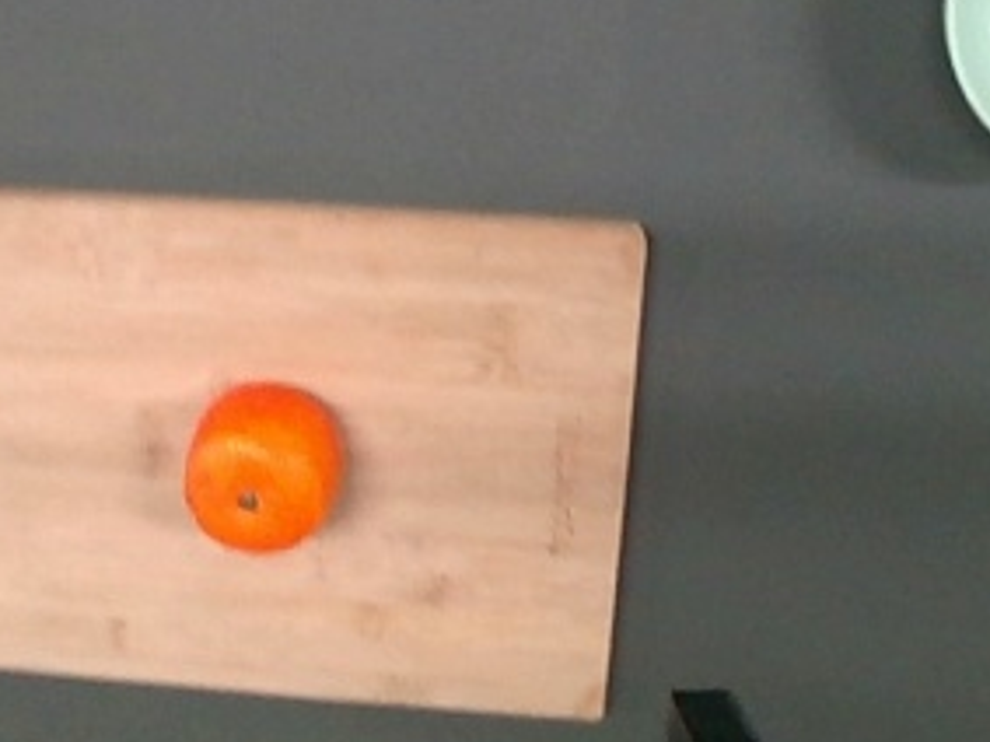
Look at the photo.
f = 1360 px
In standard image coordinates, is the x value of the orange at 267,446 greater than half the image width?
no
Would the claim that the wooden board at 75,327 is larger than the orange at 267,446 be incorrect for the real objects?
no
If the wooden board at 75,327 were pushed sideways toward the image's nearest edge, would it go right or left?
left
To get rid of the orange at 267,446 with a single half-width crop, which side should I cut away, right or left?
left
